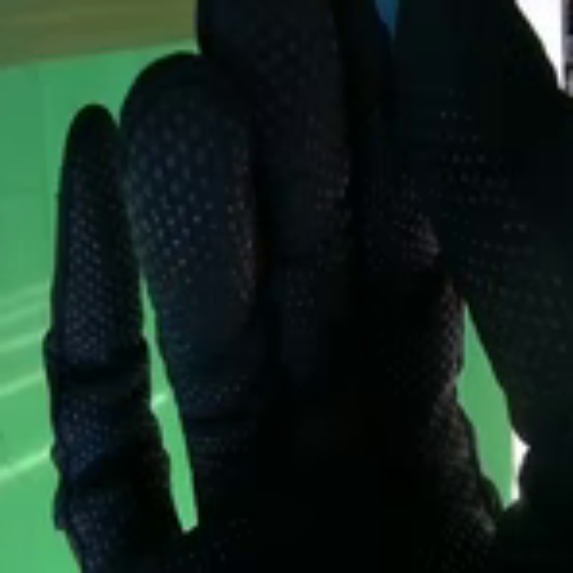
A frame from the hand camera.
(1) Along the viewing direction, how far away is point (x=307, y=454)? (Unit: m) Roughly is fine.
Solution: 0.09
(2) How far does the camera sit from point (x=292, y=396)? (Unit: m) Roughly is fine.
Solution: 0.09
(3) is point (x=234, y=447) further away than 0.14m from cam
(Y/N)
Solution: N
